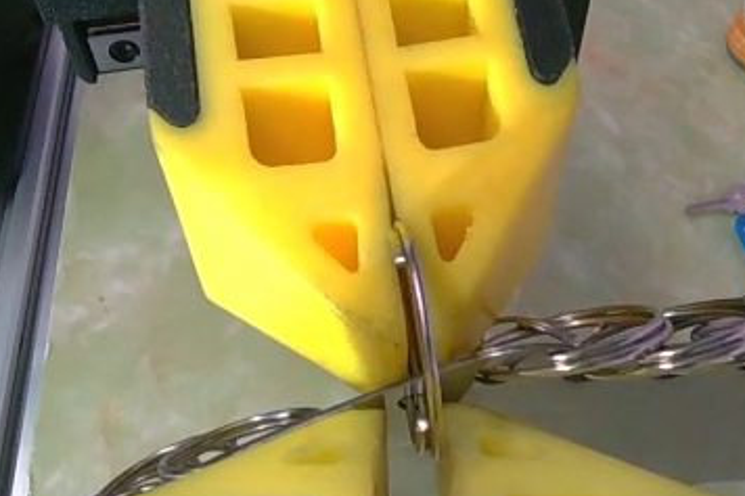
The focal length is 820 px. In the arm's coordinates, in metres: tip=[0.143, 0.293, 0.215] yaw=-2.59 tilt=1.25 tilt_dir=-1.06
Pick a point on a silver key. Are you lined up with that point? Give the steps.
Silver key: at (741, 199)
Where the gripper would land if lowered vertically: (412, 446)
Error right in the picture ≈ 0.193 m
Error up in the picture ≈ 0.225 m
Picture right, in the arm's axes = (cos(yaw), sin(yaw)) = (cos(-2.59), sin(-2.59)) = (-0.852, -0.524)
Picture up, in the arm's axes = (-sin(yaw), cos(yaw)) = (0.524, -0.852)
Move = error right × picture right + error up × picture up = 0.193 × (-0.852, -0.524) + 0.225 × (0.524, -0.852) = (-0.047, -0.293) m
Target = tip + move = (0.143, 0.293) + (-0.047, -0.293) = (0.096, 0.000) m
Length of the move = √((-0.047)² + (-0.293)²) = 0.297 m
Lined up (within 0.02 m)? 0.297 ≥ 0.02, so no
